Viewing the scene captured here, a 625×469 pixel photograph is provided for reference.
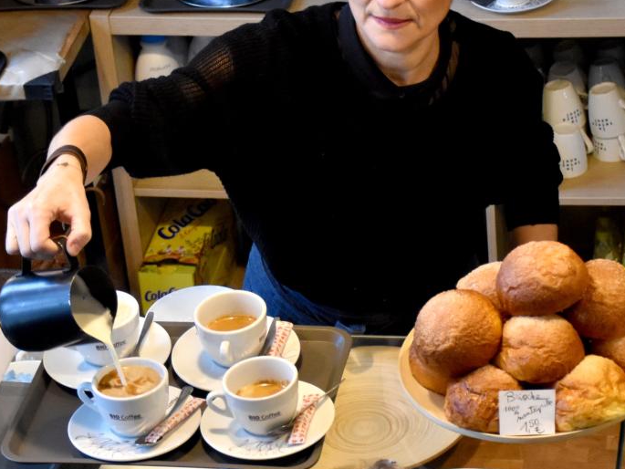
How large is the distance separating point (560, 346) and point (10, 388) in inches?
29.7

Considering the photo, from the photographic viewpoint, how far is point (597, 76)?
3.63m

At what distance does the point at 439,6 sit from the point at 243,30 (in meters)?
0.34

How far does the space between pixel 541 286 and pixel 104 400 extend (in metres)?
0.57

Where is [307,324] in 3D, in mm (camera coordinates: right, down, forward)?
(-10, 155, 2547)

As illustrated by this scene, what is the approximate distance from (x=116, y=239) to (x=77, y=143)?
192 centimetres

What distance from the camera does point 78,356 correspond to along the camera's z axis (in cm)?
204

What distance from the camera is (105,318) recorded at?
1.90m

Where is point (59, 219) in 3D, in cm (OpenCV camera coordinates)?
(-33, -2, 194)

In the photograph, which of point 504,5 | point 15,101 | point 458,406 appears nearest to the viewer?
point 458,406

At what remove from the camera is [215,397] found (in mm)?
1941

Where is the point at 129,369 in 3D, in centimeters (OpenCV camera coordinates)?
(-24, 18, 196)

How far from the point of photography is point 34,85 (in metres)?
3.32

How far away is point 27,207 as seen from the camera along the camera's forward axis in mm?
1919

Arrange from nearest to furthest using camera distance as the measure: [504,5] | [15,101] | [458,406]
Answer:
[458,406] < [504,5] < [15,101]

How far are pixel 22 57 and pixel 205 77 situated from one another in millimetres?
1209

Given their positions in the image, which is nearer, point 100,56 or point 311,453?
point 311,453

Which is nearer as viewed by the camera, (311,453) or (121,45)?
(311,453)

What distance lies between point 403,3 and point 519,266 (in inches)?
21.5

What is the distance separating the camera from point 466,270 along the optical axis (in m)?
2.58

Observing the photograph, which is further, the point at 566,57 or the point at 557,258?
the point at 566,57

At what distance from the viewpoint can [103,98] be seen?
3.73 m

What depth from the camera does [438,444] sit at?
186 centimetres
